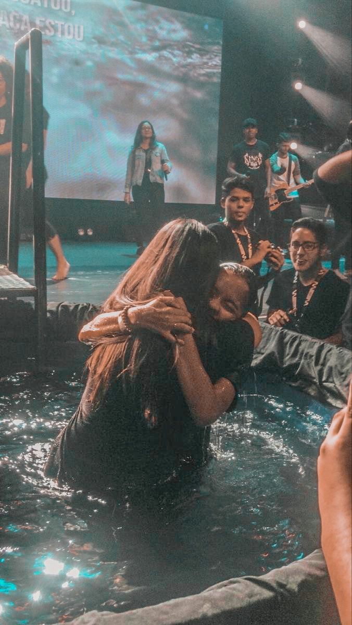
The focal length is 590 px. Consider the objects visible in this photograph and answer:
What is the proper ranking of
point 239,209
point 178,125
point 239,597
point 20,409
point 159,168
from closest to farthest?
1. point 239,597
2. point 20,409
3. point 239,209
4. point 159,168
5. point 178,125

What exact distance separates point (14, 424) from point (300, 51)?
1184 centimetres

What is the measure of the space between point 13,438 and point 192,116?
9707 millimetres

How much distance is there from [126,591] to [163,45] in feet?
35.6

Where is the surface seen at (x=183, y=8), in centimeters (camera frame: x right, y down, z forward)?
(14, -578, 1116)

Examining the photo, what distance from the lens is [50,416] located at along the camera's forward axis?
350cm

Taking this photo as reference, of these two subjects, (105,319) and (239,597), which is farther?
(105,319)

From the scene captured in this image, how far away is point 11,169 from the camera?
4.47 m

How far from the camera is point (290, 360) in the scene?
4.00 m

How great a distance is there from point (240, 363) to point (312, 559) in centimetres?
75

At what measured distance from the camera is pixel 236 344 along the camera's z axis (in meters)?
2.07

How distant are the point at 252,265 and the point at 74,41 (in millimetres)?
7864

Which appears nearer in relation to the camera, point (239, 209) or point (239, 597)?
point (239, 597)

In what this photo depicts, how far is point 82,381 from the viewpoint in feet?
13.0

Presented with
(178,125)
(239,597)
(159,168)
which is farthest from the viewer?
(178,125)

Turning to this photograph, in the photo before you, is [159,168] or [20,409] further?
[159,168]

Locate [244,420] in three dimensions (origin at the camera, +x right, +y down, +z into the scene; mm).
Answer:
(426, 672, 3654)

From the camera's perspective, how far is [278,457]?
3.09 metres

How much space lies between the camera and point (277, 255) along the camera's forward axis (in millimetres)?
4172

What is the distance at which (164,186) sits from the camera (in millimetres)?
11812

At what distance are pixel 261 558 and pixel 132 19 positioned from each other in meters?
10.6

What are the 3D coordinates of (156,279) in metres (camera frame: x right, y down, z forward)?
(-0.06, -0.11, 1.94)

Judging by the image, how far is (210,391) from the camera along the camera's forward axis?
1899mm
